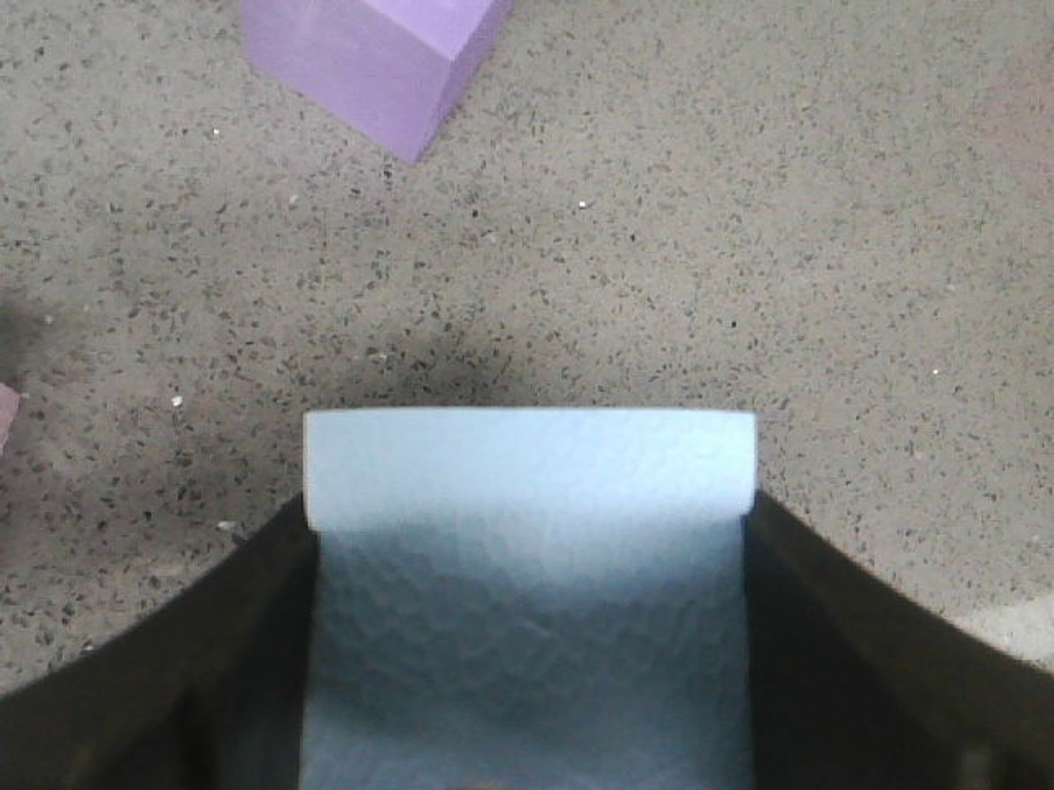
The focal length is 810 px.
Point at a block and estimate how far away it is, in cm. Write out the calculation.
Position in the image: (529, 621)
Opposite edges: (316, 598), (743, 602)
Size in the image = √((743 - 316)² + (602 - 598)²) = 427 px
Actual size ≈ 5.4 cm
Depth = focal length × actual size / size in the image = 810 × 5.4 / 427 = 10.2 cm
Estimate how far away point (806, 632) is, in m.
0.087
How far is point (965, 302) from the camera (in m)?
0.315
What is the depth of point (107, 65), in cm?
23.2
